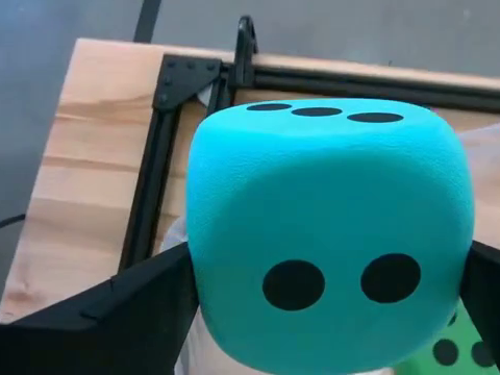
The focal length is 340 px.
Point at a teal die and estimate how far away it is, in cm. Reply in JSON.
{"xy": [330, 191], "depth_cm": 8.0}
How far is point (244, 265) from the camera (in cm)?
8.4
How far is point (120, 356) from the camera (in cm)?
6.4
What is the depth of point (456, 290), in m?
0.09
